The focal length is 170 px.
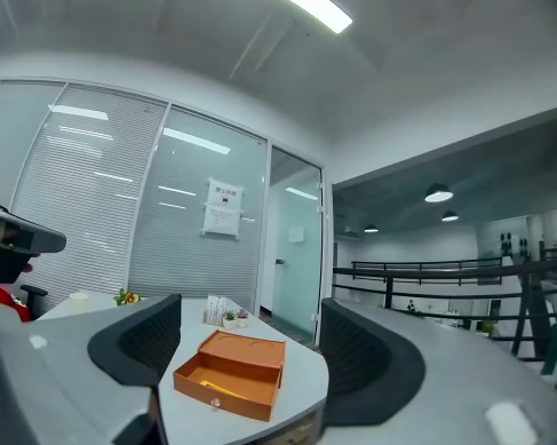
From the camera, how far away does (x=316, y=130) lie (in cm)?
228.7

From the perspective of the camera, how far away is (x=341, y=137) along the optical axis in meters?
2.29

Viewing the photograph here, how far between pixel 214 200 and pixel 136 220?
61.9cm

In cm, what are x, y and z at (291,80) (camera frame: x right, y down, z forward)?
(23.0, -193.0, 197.4)

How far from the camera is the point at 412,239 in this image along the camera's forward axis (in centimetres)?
462.3

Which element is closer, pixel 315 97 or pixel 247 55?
pixel 247 55

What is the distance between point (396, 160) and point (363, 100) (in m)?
1.05

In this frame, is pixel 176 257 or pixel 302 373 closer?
pixel 302 373

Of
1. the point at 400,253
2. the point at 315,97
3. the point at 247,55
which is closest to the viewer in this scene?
the point at 247,55

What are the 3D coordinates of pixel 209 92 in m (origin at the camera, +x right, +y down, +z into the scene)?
(-0.661, -1.335, 1.407)

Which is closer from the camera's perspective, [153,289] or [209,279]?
[153,289]

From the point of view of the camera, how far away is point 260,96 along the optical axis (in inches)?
70.03

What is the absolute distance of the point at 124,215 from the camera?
92.5 cm

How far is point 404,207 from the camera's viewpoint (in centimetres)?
460.8

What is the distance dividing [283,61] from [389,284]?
287.0 centimetres

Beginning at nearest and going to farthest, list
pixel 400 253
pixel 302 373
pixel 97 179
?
pixel 302 373
pixel 97 179
pixel 400 253

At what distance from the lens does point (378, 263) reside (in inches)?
208.32

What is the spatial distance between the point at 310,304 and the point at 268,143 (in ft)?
6.44

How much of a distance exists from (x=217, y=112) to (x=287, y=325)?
2.79 meters

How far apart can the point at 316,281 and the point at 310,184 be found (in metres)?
1.27

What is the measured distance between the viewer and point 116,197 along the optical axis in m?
0.90

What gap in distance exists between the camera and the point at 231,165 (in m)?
1.48

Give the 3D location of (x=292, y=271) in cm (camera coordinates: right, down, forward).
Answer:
(20.0, 69.2, 241.4)
